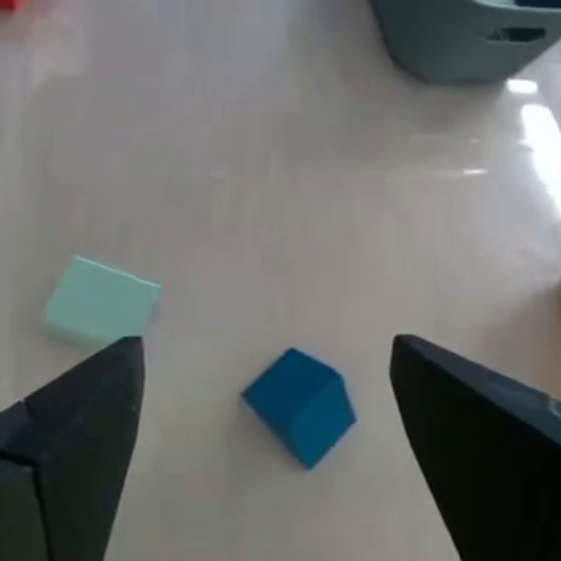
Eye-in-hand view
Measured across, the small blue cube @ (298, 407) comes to 4.0cm.
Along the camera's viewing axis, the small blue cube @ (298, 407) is 19.5cm out.
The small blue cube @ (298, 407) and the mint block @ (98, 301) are 8.7cm apart.
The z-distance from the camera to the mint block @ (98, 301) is 19.5cm.
